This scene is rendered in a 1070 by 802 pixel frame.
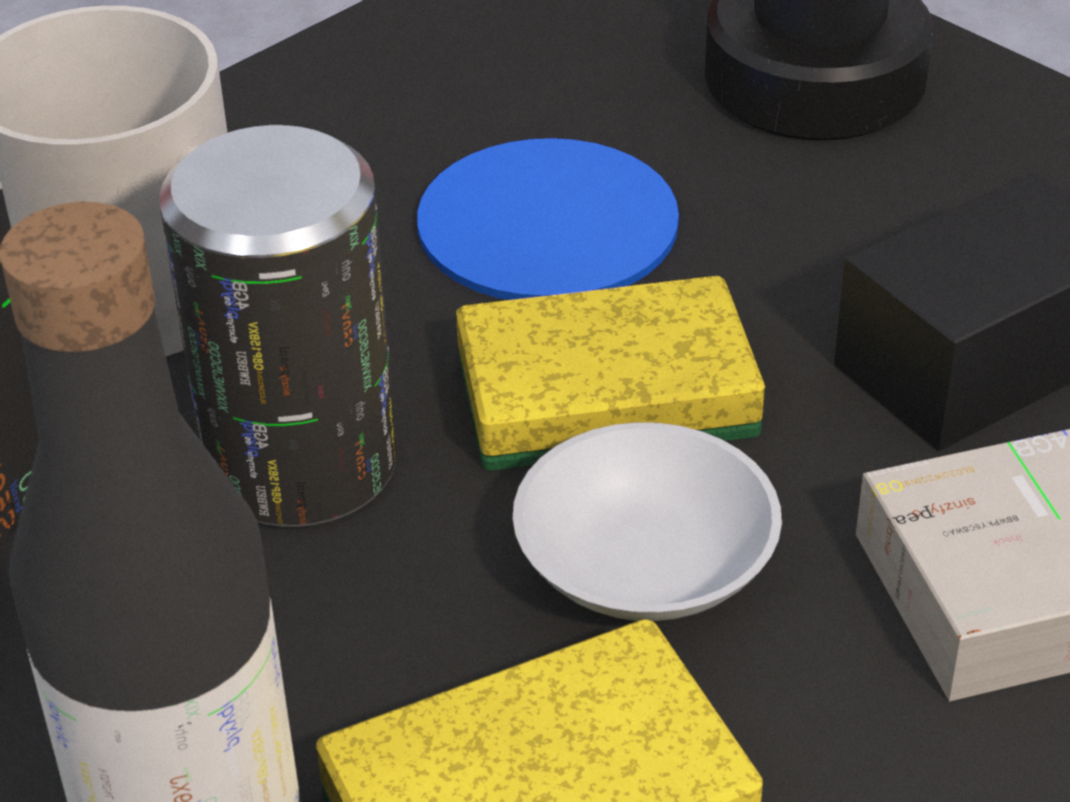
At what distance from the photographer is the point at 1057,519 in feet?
2.162

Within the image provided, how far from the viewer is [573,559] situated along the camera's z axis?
684 millimetres

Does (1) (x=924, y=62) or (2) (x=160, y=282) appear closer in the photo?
(2) (x=160, y=282)

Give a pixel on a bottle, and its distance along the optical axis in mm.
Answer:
(134, 542), 472 mm

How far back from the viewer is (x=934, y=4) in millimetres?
2446

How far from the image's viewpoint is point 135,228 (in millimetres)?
445

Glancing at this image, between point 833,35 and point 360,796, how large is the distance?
0.406 m

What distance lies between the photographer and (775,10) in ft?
2.803

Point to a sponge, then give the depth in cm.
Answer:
[606, 366], 72.6 cm

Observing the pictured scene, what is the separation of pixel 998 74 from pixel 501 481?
325 mm

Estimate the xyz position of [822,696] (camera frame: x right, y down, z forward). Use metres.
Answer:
(0.088, 0.091, 0.645)

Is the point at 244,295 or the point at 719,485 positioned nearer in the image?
the point at 244,295

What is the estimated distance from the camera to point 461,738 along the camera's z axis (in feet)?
1.980

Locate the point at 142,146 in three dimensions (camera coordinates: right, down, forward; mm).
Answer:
(-133, -86, 712)

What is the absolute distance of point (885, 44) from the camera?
856 mm

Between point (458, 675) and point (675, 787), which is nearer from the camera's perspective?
point (675, 787)

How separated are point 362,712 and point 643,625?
9.0 cm

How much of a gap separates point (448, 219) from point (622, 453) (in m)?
0.162

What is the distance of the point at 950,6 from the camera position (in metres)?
2.441
